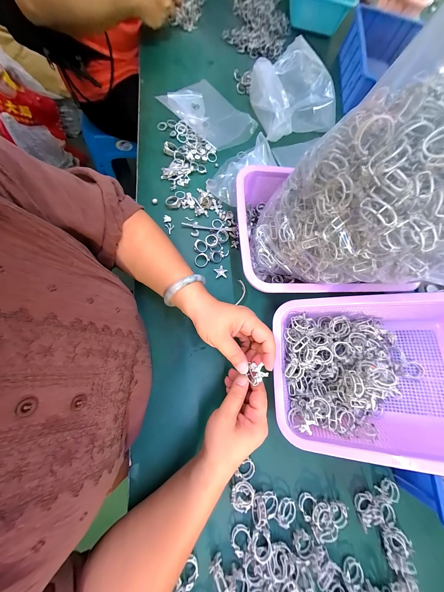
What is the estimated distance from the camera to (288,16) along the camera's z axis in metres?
0.587

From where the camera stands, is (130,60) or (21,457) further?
(130,60)

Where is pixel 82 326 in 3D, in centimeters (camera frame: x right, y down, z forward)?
(-13.2, 2.9, 18.4)

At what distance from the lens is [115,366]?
0.688ft

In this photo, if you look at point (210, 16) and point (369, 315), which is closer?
point (369, 315)

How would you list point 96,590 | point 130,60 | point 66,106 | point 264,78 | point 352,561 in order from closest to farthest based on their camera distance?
point 96,590 < point 352,561 < point 264,78 < point 130,60 < point 66,106

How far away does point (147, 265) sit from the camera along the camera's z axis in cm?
26.6

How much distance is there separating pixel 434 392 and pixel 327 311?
175 millimetres

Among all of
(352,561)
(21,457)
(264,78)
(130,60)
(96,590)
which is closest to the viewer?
(21,457)

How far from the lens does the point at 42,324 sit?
0.161 meters

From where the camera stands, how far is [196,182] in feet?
1.288

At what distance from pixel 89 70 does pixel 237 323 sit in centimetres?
77.2

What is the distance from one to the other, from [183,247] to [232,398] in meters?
0.256

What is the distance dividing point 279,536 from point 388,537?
160 mm

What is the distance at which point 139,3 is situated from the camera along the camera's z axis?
1.324 ft

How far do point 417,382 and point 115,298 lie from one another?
1.390 ft

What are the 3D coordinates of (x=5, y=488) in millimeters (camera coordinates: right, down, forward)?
(-149, 132, 133)

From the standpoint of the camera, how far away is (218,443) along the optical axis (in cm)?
21.1

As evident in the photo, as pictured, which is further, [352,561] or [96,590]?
[352,561]

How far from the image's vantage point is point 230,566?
24.9 centimetres

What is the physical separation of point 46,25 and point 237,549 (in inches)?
37.59

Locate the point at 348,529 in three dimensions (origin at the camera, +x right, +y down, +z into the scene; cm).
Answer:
(18.6, 34.3, 28.6)

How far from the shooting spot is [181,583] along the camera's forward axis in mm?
235
